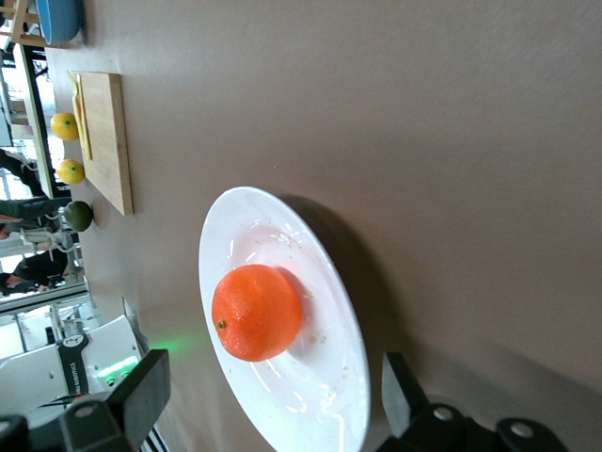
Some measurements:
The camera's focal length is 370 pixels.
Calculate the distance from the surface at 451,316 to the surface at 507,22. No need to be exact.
approximately 6 inches
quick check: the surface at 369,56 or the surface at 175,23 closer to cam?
the surface at 369,56
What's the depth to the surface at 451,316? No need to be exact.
approximately 8 inches
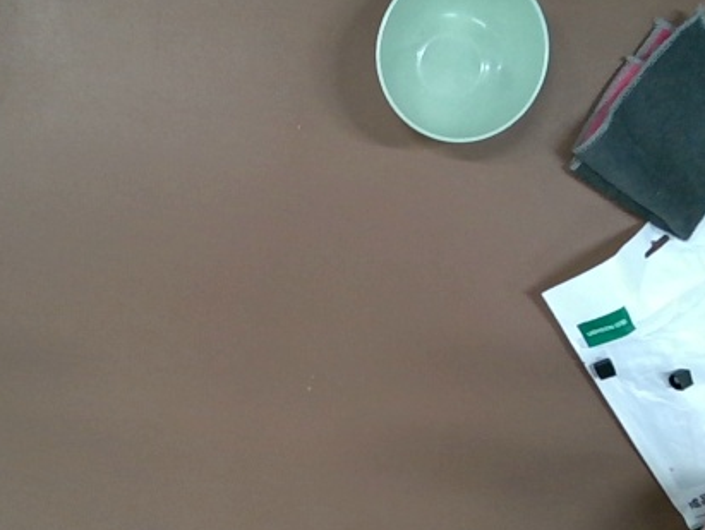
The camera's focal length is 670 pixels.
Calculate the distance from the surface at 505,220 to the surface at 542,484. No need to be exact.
approximately 9 inches
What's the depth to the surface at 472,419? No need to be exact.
approximately 22 inches
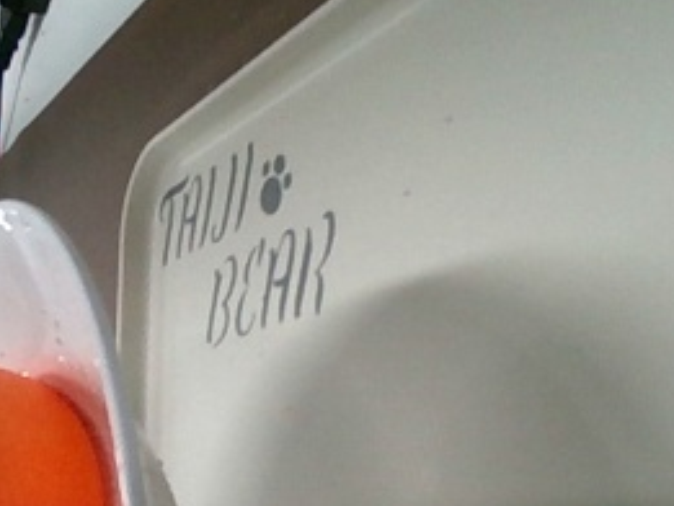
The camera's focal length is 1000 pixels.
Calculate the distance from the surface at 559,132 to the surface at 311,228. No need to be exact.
approximately 4 inches
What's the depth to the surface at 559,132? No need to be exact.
approximately 9 inches
